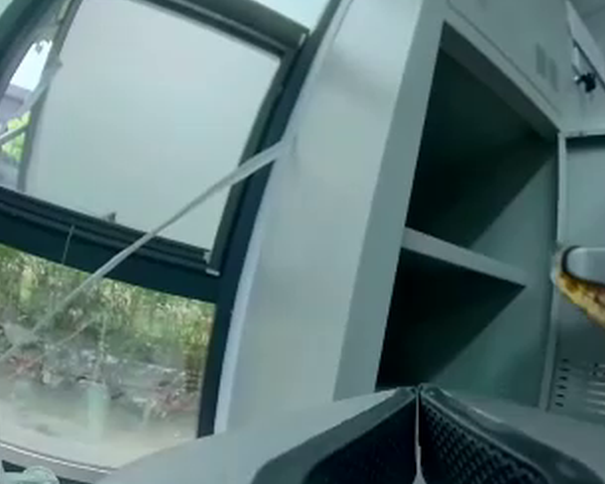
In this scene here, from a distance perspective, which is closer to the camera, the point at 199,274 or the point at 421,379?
the point at 421,379

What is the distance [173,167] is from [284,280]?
686 millimetres

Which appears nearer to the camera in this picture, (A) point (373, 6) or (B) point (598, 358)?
(B) point (598, 358)

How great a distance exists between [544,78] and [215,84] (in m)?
0.930

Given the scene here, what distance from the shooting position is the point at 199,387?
0.859 m

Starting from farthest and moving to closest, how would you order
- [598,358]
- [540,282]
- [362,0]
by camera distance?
[362,0] > [540,282] > [598,358]

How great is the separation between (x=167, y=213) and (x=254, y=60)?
1.902 feet

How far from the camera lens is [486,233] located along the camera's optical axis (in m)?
0.421

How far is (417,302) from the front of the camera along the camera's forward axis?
53.9 centimetres

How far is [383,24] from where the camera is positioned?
315 millimetres

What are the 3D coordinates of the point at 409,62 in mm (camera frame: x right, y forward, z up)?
(81, 217, 152)

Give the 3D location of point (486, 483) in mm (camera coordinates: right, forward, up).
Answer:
(43, 56, -65)

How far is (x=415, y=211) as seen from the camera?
618 mm

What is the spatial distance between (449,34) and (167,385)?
3.351 ft

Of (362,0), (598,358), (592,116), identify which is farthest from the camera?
(362,0)

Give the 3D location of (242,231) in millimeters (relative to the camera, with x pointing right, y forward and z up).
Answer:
(-160, 837, 29)

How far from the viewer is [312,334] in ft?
0.778

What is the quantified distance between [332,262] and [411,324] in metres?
0.381

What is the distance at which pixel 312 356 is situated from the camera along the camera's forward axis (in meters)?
0.226

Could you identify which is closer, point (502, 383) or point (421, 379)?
point (502, 383)

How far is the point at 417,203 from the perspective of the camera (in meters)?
0.619

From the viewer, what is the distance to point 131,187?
85.5cm

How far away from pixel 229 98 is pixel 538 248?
964 mm
